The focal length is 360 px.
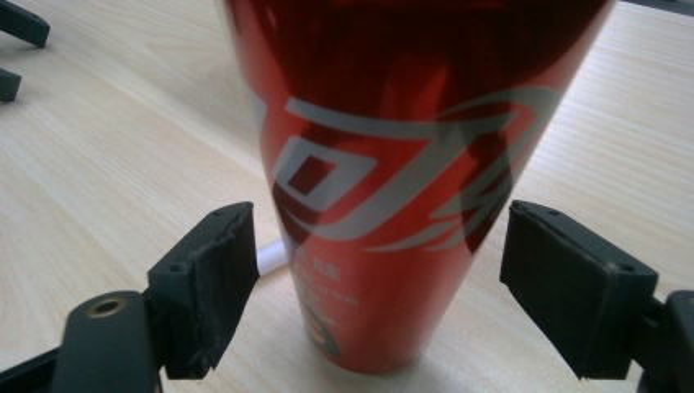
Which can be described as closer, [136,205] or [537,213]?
[537,213]

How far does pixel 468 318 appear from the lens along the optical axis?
0.512ft

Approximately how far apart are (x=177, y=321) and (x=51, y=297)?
142 millimetres

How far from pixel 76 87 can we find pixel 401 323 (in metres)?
0.29

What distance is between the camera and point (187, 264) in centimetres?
6.6

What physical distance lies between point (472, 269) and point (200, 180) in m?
0.16

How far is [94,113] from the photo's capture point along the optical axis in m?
0.24

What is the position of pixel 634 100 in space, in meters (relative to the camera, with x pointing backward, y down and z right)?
(-0.258, -0.070, 0.211)

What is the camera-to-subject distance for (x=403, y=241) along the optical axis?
0.254ft

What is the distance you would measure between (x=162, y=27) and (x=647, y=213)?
394mm

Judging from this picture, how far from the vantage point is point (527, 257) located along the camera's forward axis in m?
0.09

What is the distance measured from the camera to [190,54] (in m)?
0.29

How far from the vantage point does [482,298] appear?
0.531 feet

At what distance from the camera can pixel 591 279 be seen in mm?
67

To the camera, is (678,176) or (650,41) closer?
(678,176)

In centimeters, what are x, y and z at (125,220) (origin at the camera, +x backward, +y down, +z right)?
(-18.8, 1.3, -11.8)

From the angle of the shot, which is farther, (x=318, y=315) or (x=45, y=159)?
(x=45, y=159)
